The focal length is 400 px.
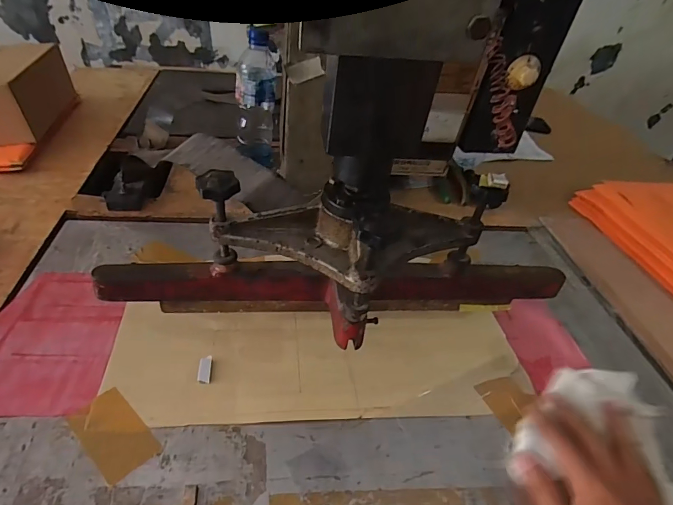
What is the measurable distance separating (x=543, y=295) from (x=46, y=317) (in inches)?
22.14

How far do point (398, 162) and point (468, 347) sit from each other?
310mm

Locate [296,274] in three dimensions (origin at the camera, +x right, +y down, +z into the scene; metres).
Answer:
(-0.042, 0.023, 0.402)

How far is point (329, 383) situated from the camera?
1.359ft

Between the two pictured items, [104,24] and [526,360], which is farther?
[104,24]

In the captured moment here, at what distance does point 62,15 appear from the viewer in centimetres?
142.5

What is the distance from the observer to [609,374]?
1.433 ft

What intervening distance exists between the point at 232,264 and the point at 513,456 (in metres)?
0.316

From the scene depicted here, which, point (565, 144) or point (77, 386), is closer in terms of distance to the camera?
point (77, 386)

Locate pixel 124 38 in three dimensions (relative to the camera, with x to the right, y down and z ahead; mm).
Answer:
(-832, -835, 1494)

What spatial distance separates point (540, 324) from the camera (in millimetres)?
523

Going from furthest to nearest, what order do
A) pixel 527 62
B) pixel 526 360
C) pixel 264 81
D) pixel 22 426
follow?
pixel 264 81
pixel 527 62
pixel 526 360
pixel 22 426

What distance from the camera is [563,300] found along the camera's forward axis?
567 millimetres

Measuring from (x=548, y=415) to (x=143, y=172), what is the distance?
62.9 cm

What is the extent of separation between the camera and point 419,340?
18.92 inches

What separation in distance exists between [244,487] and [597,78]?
2089mm

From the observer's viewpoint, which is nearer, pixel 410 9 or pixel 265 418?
pixel 410 9

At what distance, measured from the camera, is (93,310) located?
447mm

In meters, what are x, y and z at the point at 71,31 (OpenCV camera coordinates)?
(-1.018, -0.847, 1.448)

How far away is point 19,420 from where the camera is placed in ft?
1.123

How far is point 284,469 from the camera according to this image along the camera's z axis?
0.345 meters

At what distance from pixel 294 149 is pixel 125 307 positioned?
1.099 feet

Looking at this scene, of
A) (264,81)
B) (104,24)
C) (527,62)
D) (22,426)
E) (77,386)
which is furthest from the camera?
(104,24)
